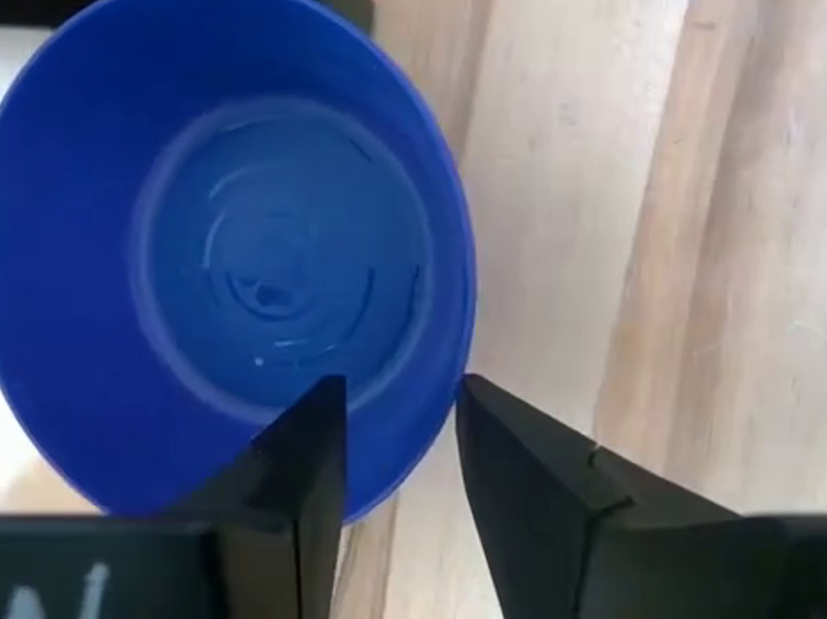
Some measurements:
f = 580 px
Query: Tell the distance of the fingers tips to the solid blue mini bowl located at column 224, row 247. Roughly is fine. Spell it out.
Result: Eight centimetres
